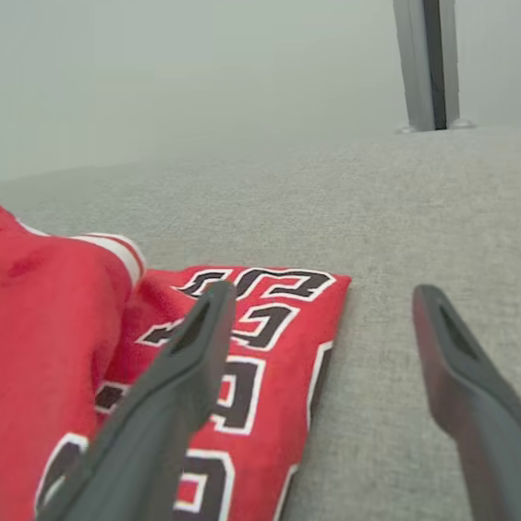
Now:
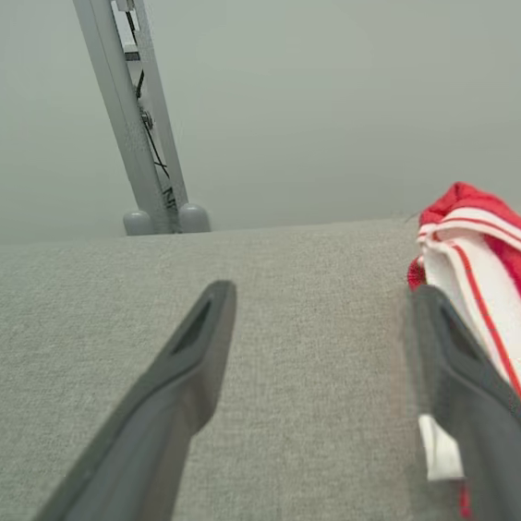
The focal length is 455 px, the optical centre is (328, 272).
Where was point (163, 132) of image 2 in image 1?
[448, 52]
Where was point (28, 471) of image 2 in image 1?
[475, 290]
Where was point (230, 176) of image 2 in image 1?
[511, 89]
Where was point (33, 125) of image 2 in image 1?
[328, 45]
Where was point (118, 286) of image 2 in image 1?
[481, 159]
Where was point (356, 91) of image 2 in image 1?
out of view
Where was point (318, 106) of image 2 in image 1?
out of view
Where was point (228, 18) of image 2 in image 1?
out of view
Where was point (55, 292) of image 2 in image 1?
[420, 163]
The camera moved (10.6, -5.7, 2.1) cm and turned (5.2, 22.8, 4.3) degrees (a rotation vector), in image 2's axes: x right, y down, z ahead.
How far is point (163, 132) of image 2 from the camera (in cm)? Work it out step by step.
Match in image 1: (448, 52)
Lens distortion: small
Without the rotation = (448, 52) rotated by (-5.2, -22.8, -4.3) degrees = (248, 103)
Disparity in x = 248 - 163 = 85 px
Pixels from centre = 248 - 328 = -80 px
Depth = (focal length * move right - pixels from centre * move ahead) / disparity = (455 * 10.6 - (-80) * 2.1) / 85 = (4823 - (-168)) / 85 = 4991 / 85 = 58.7 cm
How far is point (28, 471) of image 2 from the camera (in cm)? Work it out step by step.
Match in image 1: (475, 290)
Lens distortion: too large to triangulate
Estimated depth ≈ 18.1 cm
